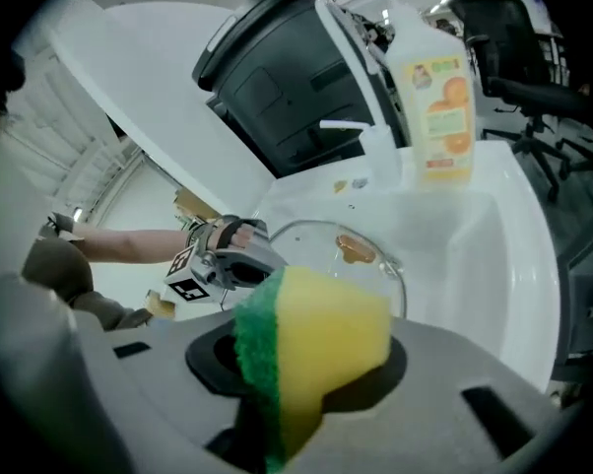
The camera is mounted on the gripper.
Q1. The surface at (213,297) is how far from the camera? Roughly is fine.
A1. In camera coordinates, the surface at (213,297) has a depth of 23 centimeters.

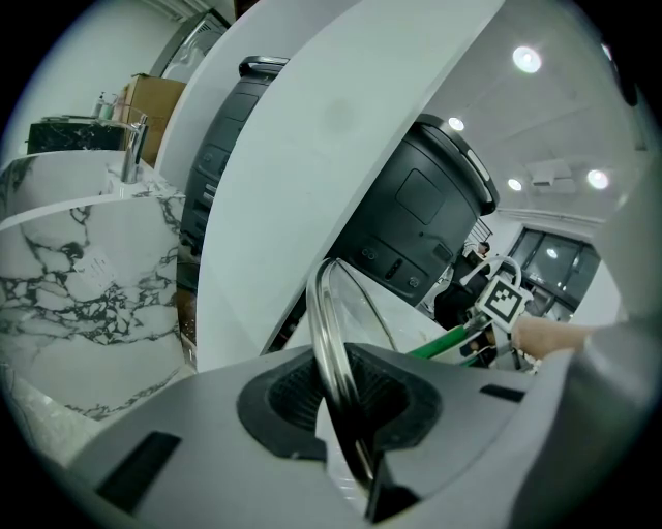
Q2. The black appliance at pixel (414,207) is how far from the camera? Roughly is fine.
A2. In camera coordinates, the black appliance at pixel (414,207) has a depth of 45 centimeters.

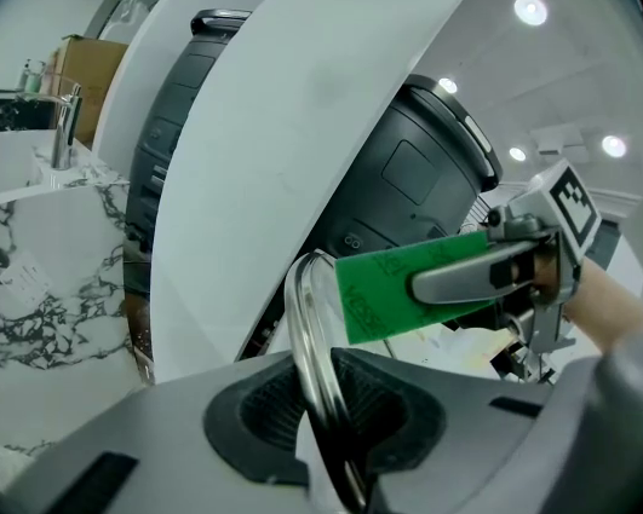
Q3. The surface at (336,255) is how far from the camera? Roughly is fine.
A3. In camera coordinates, the surface at (336,255) has a depth of 52 centimeters.

